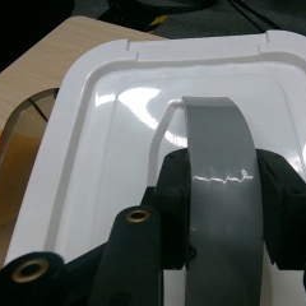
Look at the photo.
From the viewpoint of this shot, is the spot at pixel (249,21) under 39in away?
No.

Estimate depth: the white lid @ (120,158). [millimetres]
Estimated at 163mm.

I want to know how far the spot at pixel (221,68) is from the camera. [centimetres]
Depth: 17.7cm.

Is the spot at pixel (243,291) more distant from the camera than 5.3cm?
Yes.

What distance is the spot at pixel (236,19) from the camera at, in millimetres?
That's 1535mm.

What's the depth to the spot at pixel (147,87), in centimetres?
Depth: 18.2cm.

